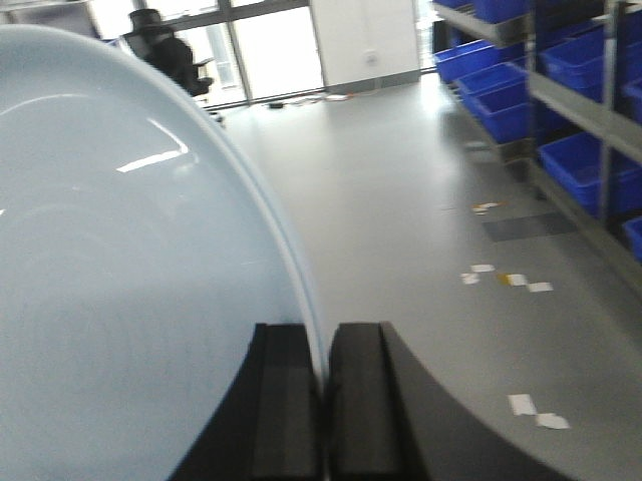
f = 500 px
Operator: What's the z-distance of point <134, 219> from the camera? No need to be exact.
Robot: The depth is 0.14 m.
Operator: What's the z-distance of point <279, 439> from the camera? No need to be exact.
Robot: The depth is 0.08 m.
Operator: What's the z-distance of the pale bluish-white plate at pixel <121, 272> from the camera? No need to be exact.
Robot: The depth is 0.15 m.
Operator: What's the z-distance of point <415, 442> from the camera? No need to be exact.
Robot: The depth is 0.07 m.
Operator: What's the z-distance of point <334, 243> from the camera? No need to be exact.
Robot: The depth is 2.27 m.
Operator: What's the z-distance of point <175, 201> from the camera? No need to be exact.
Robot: The depth is 0.14 m.
